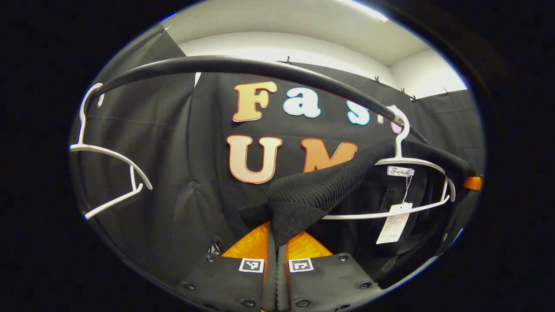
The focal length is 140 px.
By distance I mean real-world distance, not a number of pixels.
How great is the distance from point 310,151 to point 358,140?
0.339 m

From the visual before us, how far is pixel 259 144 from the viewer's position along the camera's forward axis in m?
0.749

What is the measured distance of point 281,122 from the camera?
0.750 m

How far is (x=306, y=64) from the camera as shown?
80.5 cm

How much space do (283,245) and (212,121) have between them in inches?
33.35

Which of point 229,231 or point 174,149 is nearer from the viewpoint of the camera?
point 174,149

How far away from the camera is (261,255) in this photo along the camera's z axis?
0.235 feet

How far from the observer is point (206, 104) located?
2.435 ft

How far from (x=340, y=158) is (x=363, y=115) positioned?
0.397 meters

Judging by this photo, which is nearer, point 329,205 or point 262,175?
point 329,205

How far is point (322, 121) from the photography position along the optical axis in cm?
75.8

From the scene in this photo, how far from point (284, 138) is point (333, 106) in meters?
0.390

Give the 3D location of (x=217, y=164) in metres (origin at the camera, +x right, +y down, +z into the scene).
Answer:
(-0.362, 0.048, 0.783)

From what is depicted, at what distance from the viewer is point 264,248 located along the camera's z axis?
0.081 metres

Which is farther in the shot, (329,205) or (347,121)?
(347,121)

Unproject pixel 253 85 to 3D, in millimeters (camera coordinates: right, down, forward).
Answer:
(-152, -523, 764)

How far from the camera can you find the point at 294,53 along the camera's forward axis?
826 mm

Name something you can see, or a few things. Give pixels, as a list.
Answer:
- black rail [243, 67]
- black knit garment [311, 190]
- white hanger [398, 151]
